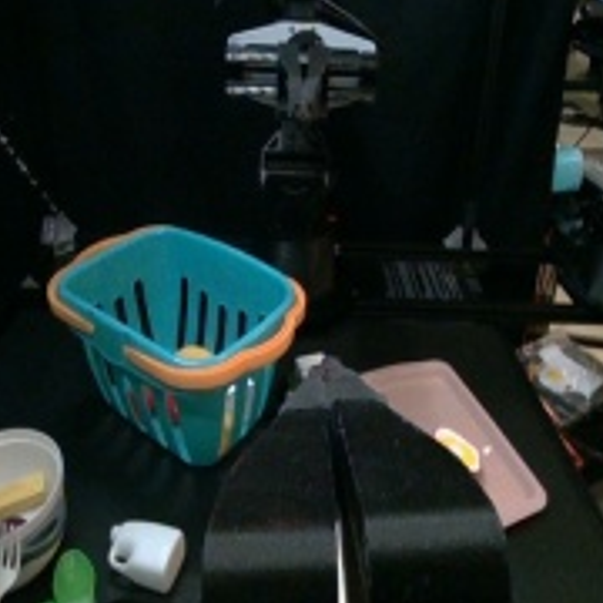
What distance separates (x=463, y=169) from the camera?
83.5 centimetres

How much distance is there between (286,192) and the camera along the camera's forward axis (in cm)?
72.2

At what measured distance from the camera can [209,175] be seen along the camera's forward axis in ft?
2.839

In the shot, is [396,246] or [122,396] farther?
[396,246]

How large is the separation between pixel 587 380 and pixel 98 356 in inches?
30.34

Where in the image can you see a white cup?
(149, 554)

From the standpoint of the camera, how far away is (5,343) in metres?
0.691

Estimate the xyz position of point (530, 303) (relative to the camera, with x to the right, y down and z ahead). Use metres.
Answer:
(0.328, 0.002, 0.752)

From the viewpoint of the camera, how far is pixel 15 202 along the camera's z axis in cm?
79.0

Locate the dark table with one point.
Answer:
[587,597]

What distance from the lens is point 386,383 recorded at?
63.8cm

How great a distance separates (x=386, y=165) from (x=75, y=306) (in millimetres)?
505

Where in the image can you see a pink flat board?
[480, 433]

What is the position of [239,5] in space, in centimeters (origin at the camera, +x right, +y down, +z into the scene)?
(-9.2, -32.9, 77.7)

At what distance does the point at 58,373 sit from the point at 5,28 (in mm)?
396

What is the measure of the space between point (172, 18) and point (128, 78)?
0.329 ft

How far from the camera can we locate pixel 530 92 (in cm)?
77.2

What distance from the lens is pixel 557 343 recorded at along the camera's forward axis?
95.6 centimetres

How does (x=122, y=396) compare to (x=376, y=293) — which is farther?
(x=376, y=293)
